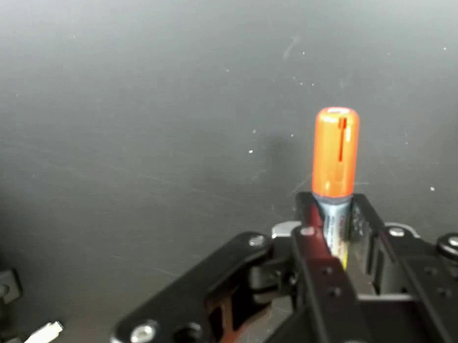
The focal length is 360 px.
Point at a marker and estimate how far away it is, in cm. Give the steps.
Position in the image: (337, 119)
Endpoints: (312, 184), (353, 188)
Size in pixels = sqrt((353 - 312)**2 + (188 - 184)**2) = 41 px
Physical size ~ 1.8 cm
Depth = focal length * physical size / size in pixels = 360 * 1.8 / 41 = 15.8 cm
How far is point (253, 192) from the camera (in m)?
0.24
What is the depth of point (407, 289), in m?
0.10
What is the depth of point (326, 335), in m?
0.07
